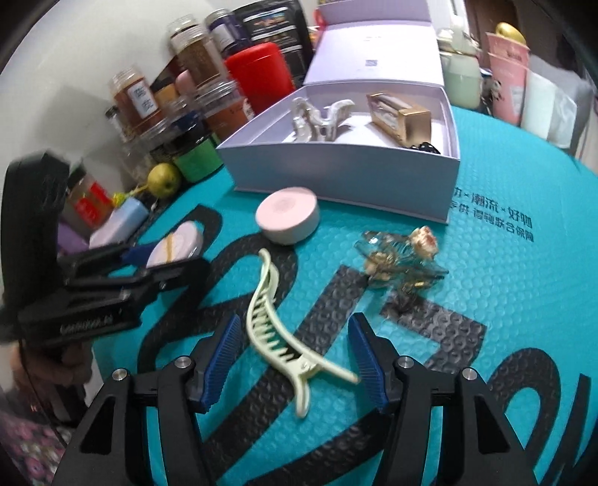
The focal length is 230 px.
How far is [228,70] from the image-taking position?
0.265 metres

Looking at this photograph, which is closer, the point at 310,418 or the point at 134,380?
the point at 134,380

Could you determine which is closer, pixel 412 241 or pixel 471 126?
pixel 412 241

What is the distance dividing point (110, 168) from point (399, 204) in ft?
1.579

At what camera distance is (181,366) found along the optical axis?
0.231 ft

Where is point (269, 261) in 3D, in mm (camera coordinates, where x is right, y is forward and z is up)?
(-19, 171, -5)

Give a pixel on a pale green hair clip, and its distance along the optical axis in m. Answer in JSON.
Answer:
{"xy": [304, 366], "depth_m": 0.117}

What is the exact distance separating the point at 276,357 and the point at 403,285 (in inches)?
3.27

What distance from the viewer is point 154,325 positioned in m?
0.166

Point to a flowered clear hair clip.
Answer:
[402,261]

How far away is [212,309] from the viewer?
0.539ft

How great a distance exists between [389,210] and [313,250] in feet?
0.232

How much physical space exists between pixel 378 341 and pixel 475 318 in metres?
0.076

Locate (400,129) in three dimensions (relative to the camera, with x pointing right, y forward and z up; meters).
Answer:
(0.115, 0.205, 0.137)

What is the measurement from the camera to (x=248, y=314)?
14.4 centimetres

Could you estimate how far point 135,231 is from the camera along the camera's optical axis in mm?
291

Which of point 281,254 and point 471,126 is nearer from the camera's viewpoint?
point 281,254

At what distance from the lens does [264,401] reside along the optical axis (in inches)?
4.52

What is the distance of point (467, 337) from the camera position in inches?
4.00
